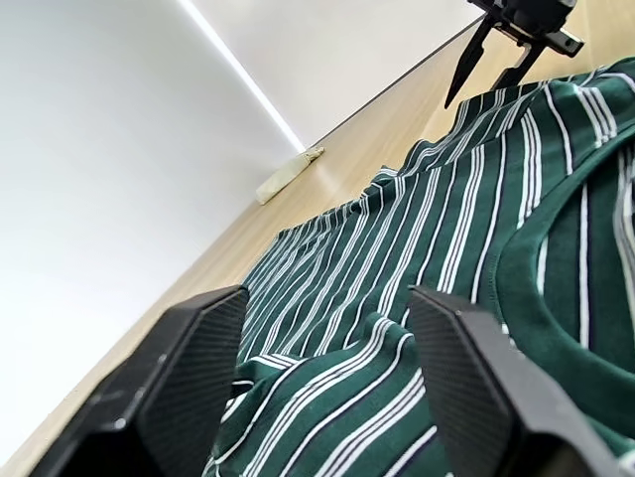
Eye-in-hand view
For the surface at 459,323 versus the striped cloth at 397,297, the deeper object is the striped cloth at 397,297.
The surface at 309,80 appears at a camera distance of 94.3 centimeters.
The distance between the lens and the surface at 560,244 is 14.3 centimeters.
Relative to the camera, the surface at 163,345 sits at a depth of 6.2 centimeters.
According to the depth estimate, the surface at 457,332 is 6.6 centimeters from the camera.
